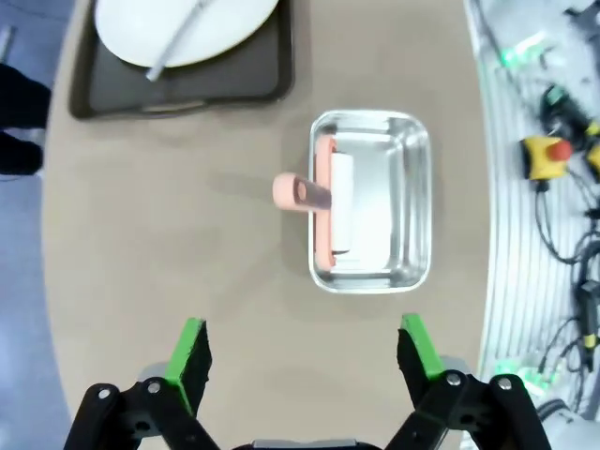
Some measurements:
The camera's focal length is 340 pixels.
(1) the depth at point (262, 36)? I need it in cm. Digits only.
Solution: 37.8
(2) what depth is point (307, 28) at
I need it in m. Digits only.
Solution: 0.385
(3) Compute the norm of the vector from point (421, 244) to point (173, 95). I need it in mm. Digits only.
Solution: 336
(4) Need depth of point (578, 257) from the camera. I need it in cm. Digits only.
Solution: 57.3
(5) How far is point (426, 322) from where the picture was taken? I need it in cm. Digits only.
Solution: 40.1
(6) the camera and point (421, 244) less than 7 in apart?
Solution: No
